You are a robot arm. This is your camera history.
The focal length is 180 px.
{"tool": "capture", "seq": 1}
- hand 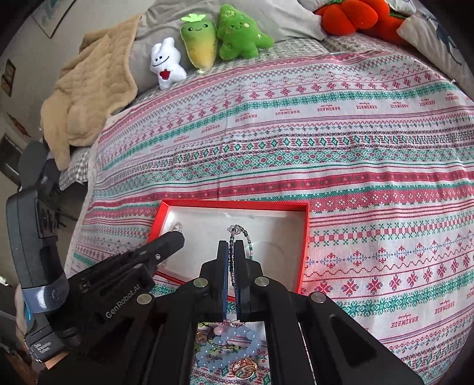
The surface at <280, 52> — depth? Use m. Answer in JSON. {"value_m": 0.381}
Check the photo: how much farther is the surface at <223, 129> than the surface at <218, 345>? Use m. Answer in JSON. {"value_m": 0.143}
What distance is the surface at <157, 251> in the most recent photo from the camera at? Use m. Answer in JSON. {"value_m": 0.161}
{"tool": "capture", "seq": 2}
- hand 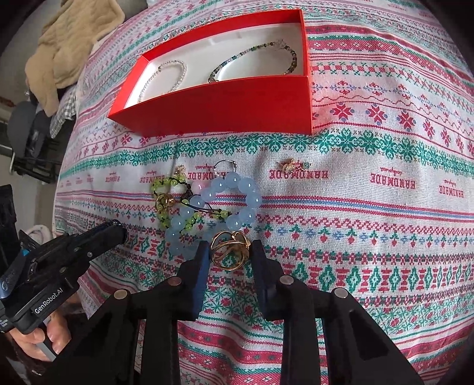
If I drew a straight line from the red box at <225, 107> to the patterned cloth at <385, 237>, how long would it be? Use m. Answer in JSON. {"value_m": 0.139}
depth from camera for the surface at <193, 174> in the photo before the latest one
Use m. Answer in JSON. {"value_m": 0.292}
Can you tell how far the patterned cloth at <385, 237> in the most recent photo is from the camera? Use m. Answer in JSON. {"value_m": 0.088}
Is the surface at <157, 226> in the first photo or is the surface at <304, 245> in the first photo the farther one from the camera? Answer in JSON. {"value": "surface at <157, 226> in the first photo"}
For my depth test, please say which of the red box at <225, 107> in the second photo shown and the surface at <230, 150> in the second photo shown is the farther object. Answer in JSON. {"value": "surface at <230, 150> in the second photo shown"}
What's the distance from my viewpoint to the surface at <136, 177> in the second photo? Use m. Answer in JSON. {"value_m": 0.187}
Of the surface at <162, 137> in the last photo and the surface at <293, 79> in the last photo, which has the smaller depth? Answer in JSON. {"value": "surface at <293, 79> in the last photo"}
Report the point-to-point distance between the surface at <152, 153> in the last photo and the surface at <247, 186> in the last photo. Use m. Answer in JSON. {"value_m": 0.115}
